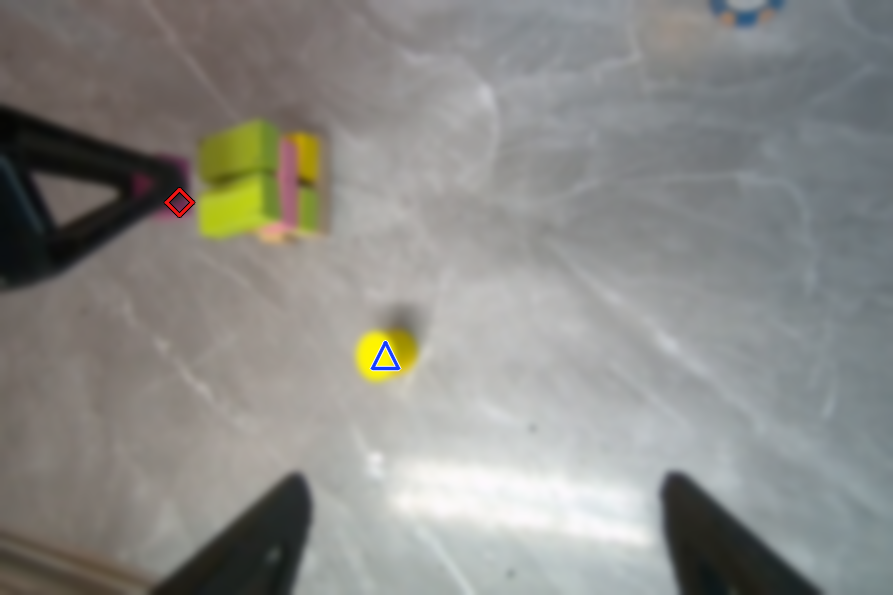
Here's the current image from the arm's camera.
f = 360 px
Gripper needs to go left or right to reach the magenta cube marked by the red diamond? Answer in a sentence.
From the hand's current position, the magenta cube marked by the red diamond is to the left.
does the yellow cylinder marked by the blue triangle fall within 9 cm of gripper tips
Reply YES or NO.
NO.
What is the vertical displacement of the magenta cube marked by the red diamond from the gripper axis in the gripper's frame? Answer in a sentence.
The up/down offset of the magenta cube marked by the red diamond from the tool axis, in the gripper's frame, is 4 cm up.
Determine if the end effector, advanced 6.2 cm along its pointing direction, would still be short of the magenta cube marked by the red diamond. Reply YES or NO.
YES.
